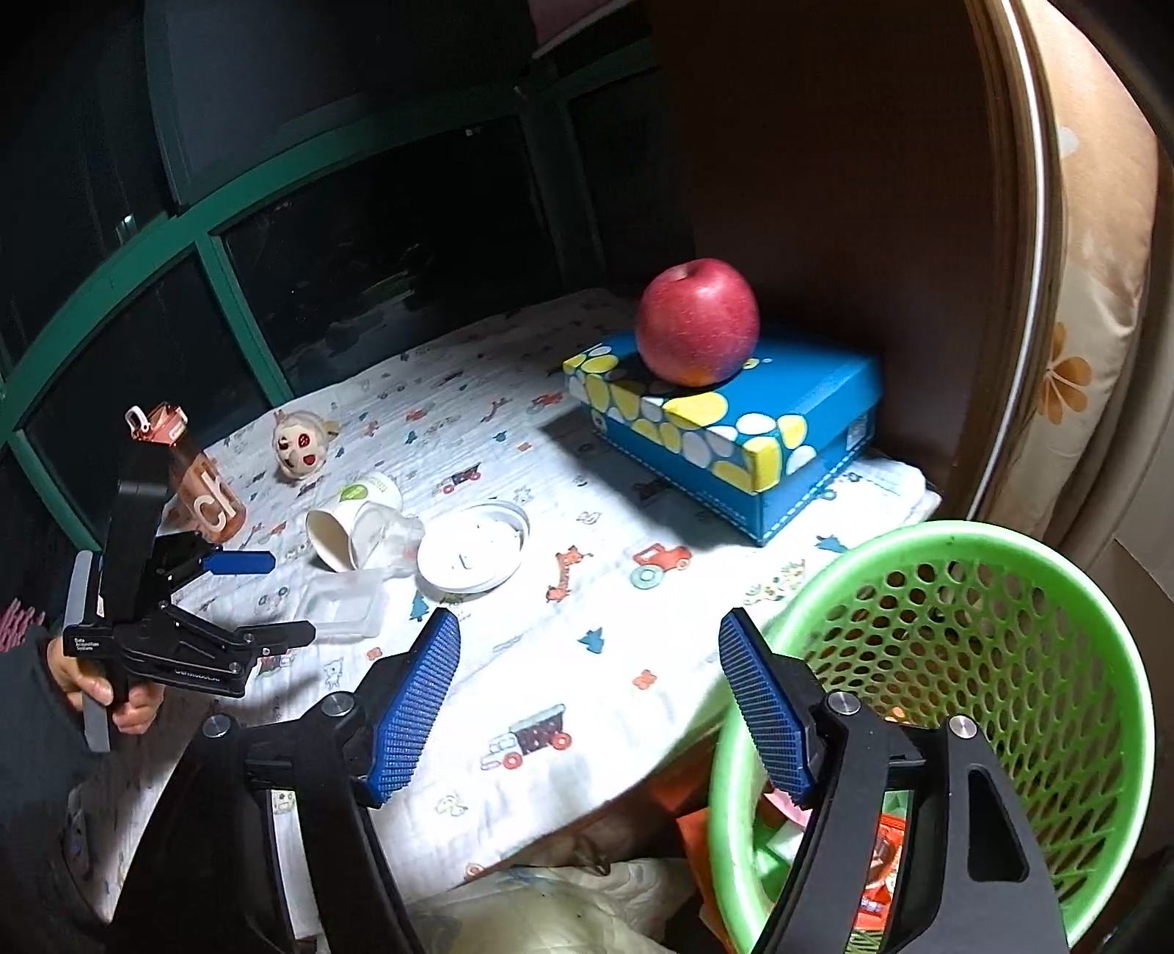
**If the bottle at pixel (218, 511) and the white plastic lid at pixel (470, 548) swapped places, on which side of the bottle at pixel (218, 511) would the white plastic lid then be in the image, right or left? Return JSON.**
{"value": "left"}

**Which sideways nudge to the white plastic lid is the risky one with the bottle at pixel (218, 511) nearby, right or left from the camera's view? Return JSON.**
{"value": "left"}

